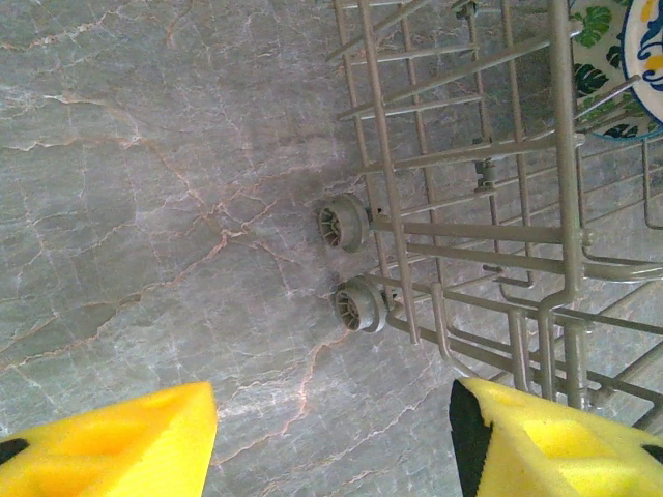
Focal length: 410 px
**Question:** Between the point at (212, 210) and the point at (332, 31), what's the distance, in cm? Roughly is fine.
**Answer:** 13

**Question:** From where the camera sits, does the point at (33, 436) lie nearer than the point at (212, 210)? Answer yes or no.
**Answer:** yes

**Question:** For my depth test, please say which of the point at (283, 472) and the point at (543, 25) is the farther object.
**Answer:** point at (543, 25)

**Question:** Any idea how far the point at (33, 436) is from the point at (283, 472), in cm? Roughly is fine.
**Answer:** 22

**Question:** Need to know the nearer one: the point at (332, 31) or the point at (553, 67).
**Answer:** point at (553, 67)

